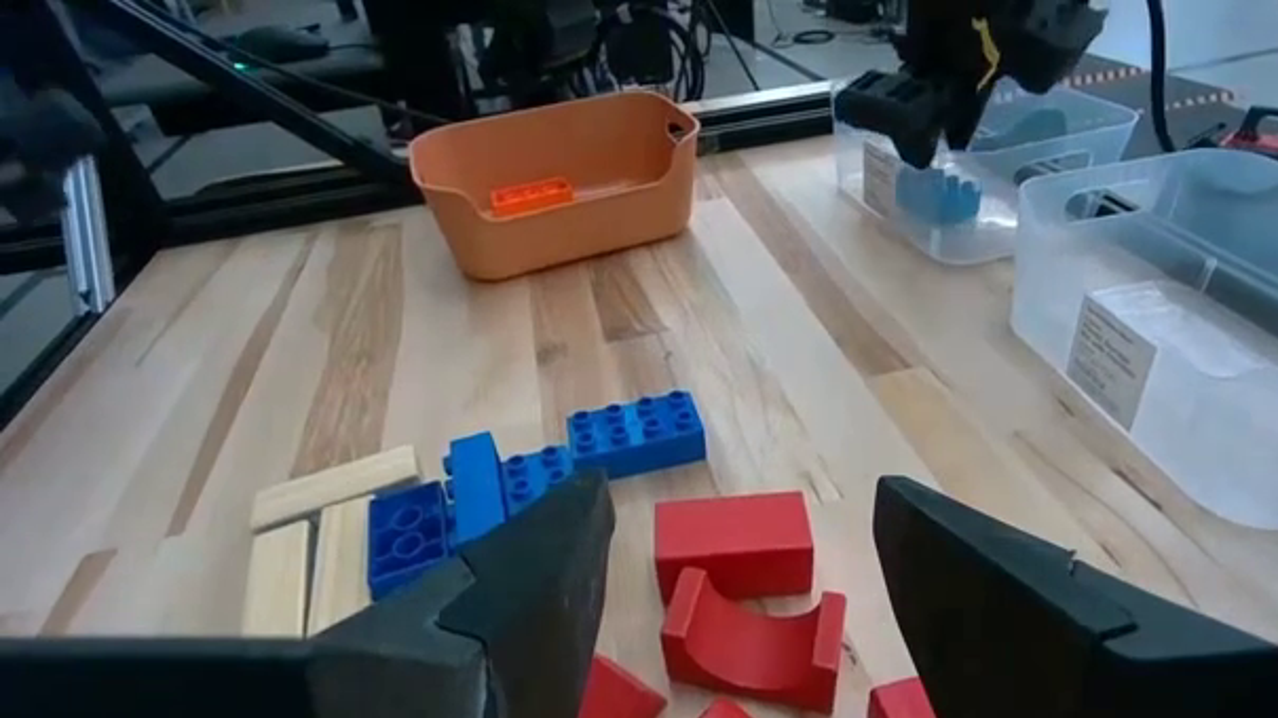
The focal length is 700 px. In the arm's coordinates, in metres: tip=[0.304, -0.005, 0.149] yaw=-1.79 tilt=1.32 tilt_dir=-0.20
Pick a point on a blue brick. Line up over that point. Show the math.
Blue brick: pixel (941, 195)
Where the gripper would land: below the picture
Error right in the picture ≈ 0.143 m
Error up in the picture ≈ 0.362 m
Picture right, in the arm's axes = (cos(yaw), sin(yaw)) = (cos(-1.79), sin(-1.79)) = (-0.217, -0.976)
Picture up, in the arm's axes = (-sin(yaw), cos(yaw)) = (0.976, -0.217)
Move = error right · picture right + error up · picture up = 0.143 · (-0.217, -0.976) + 0.362 · (0.976, -0.217) = (0.322, -0.218) m
Goal = tip + move = (0.304, -0.005) + (0.322, -0.218) = (0.626, -0.223) m
Length of the move = √(0.322² + (-0.218)²) = 0.389 m
Already lined up (within 0.02 m)? 0.389 ≥ 0.02, so no
